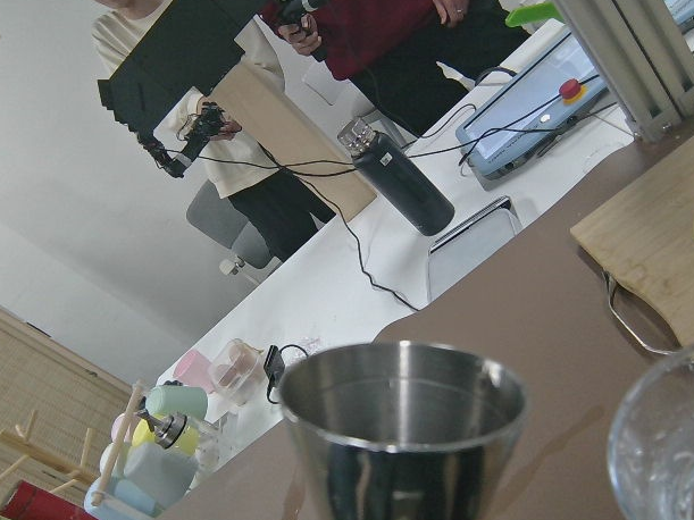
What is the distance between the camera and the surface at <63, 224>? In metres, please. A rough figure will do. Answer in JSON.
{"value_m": 2.44}
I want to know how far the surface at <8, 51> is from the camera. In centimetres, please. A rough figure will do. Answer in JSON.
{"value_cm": 211}
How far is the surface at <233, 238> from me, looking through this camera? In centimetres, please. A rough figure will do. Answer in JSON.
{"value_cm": 228}
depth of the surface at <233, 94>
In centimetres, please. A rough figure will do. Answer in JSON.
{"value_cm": 104}
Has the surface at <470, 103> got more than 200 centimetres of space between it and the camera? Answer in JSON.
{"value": false}
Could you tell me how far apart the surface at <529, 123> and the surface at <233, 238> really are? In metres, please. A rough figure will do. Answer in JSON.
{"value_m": 1.66}
